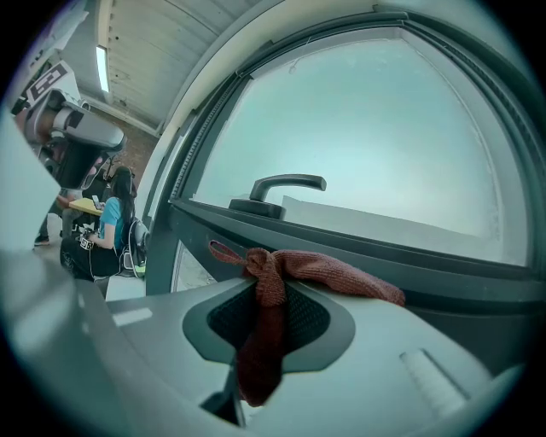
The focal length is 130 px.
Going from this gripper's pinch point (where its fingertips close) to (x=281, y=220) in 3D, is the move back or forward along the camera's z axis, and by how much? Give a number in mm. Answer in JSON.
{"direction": "forward", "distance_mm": 43}

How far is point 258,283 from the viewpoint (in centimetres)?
9.0

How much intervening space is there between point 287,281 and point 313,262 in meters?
0.024

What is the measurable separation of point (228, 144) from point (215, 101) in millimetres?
311

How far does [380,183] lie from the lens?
0.137m

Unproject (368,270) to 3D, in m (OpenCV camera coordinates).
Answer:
(0.059, 0.035, 0.065)

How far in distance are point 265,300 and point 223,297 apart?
39 mm

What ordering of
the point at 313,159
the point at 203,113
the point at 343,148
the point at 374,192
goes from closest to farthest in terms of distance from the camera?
the point at 374,192 → the point at 343,148 → the point at 313,159 → the point at 203,113

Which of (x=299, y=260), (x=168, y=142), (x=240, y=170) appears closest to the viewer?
(x=299, y=260)

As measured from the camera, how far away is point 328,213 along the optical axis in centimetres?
16.9

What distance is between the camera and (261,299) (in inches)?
3.46

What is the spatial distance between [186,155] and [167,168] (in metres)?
1.711

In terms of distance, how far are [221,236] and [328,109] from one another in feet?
1.026

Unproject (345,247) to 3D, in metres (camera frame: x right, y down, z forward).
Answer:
(0.059, 0.027, 0.094)

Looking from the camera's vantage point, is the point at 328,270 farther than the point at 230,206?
No

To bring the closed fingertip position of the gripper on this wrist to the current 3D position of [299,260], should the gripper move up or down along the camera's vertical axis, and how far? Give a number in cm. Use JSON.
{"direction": "up", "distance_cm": 1.8}

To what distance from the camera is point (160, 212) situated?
0.410m

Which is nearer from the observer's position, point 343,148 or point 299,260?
point 299,260

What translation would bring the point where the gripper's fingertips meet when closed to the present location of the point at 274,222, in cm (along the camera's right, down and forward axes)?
(0.9, -4.4, 3.7)

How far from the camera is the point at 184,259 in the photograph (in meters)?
0.484

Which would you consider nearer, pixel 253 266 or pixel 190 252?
pixel 253 266

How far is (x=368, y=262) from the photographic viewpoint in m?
0.067

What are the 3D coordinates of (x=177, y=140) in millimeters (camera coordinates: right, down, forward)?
(-1527, -1180, 1619)

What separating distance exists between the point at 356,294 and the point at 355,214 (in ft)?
0.361

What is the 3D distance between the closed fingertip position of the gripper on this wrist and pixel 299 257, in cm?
3.6

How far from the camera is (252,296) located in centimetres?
8.6

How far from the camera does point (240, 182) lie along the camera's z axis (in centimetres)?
30.3
